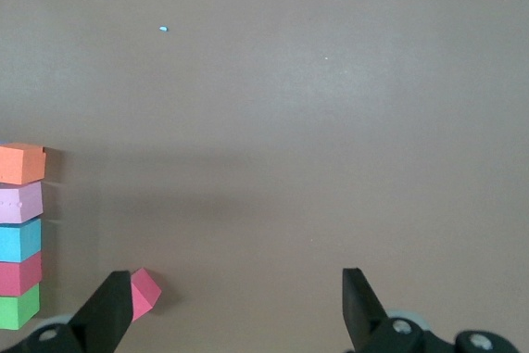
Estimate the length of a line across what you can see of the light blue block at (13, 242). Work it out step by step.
Physical span ≈ 6.4 cm
Opposite edges: (13, 224), (13, 261)
Apparent span = 261 - 224 = 37 px
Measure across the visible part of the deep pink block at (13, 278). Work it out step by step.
Physical span ≈ 5.9 cm
Opposite edges: (11, 262), (17, 295)
Apparent span = sqrt((17 - 11)^2 + (295 - 262)^2) = 34 px
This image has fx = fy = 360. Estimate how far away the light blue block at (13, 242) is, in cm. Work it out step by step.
Distance from the camera = focal length * physical span / apparent span = 360 * 6.4 / 37 = 62.3 cm
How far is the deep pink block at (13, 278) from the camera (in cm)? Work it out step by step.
Distance from the camera = focal length * physical span / apparent span = 360 * 5.9 / 34 = 62.5 cm
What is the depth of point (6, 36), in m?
0.628
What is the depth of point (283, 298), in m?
0.668
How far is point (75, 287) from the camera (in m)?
0.675
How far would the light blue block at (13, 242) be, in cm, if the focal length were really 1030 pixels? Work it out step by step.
Distance from the camera = focal length * physical span / apparent span = 1030 * 6.4 / 37 = 178.2 cm
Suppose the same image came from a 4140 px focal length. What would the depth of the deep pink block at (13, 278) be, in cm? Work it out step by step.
Distance from the camera = focal length * physical span / apparent span = 4140 * 5.9 / 34 = 718.4 cm
